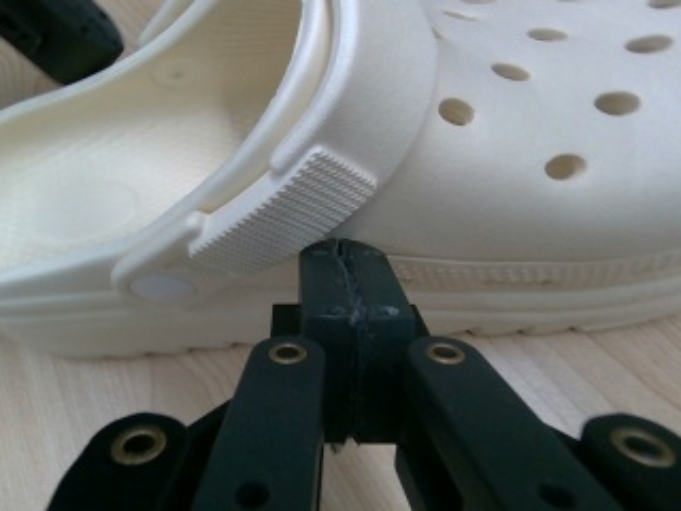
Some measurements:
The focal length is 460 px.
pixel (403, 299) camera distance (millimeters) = 82
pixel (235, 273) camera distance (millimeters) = 99
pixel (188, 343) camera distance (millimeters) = 150
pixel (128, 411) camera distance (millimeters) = 149
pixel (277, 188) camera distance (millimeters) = 81
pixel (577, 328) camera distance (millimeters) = 149
